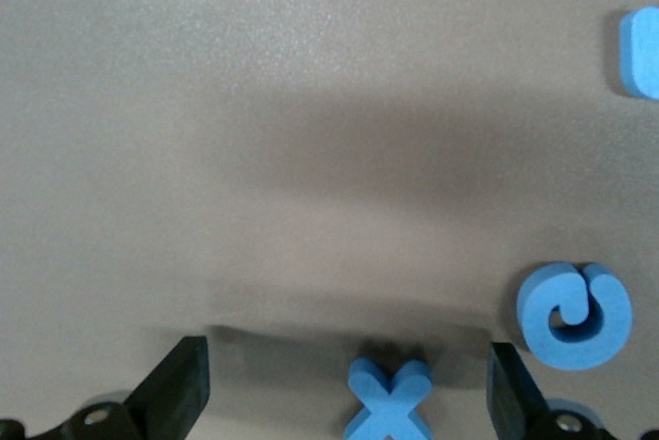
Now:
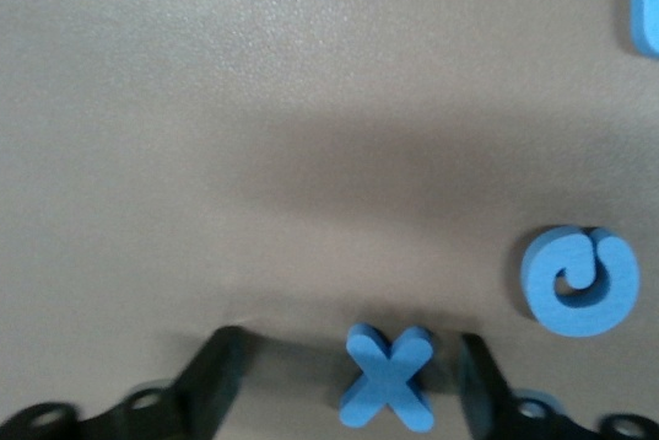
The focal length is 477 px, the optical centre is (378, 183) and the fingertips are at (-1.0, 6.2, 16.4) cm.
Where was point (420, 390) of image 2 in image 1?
[421, 422]
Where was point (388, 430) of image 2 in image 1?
out of view
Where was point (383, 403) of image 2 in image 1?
[385, 435]
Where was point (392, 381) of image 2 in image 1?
[393, 414]
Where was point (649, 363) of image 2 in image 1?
[645, 391]
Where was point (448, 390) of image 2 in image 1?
[447, 421]
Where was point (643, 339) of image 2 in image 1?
[638, 369]
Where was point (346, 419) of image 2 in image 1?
out of view
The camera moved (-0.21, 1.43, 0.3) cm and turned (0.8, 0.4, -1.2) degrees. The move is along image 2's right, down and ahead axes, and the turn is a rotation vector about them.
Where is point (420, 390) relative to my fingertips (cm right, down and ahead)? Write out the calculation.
In image 1: (421, 422)
Lens distortion: small
Without the rotation = (421, 422) rotated by (-0.8, -0.4, 1.2) degrees = (413, 431)
Disparity in y = 431 - 390 = 41 px
Pixels from centre = 431 - 183 = 248 px
Depth = (focal length * move down - pixels from centre * move ahead) / disparity = (477 * 1.43 - 248 * 0.3) / 41 = (682.11 - 74.4) / 41 = 607.71 / 41 = 14.8 cm
Right of the camera = (x - centre x) * depth / focal length = (420 - 378) * 14.8 / 477 = 1.3 cm
Down from the camera = (y - centre y) * depth / focal length = (390 - 183) * 14.8 / 477 = 6.4 cm
From the fingertips = (right, down, depth) - fingertips = (1.3, 6.4, 14.8) - (-1.0, 6.2, 16.4) = (2.3, 0.2, -1.6) cm
Between the fingers? maybe
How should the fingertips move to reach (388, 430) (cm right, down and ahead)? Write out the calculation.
In image 1: out of view, so can't triangulate
Depth ≈ 15.5 cm
Right of the camera = (x - centre x) * depth / focal length = (388 - 378) * 15.5 / 477 = 0.3 cm
Down from the camera = (y - centre y) * depth / focal length = (430 - 183) * 15.5 / 477 = 8.0 cm
From the fingertips = (right, down, depth) - fingertips = (0.3, 8.0, 15.5) - (-1.0, 6.2, 16.4) = (1.3, 1.8, -0.9) cm
Between the fingers? no
